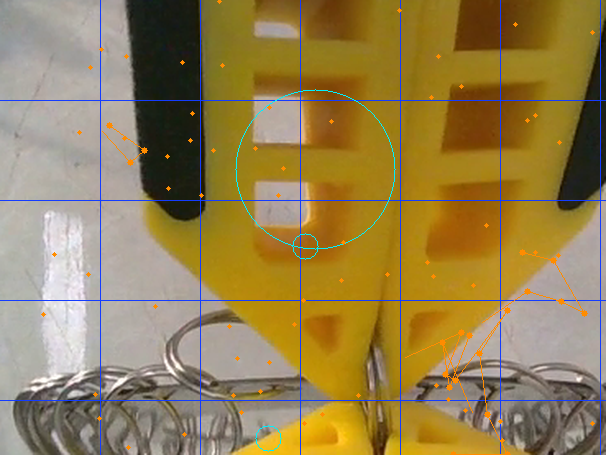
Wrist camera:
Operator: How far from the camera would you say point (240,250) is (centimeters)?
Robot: 6.7 cm.
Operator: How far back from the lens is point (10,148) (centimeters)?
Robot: 34.8 cm.
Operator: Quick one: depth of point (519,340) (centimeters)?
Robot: 30.4 cm.
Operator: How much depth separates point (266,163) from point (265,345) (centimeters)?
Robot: 24.4 cm.
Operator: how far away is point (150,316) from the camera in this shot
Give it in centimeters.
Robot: 31.6 cm.
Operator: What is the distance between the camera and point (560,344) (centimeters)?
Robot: 30.3 cm.
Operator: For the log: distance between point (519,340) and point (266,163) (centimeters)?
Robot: 27.1 cm.
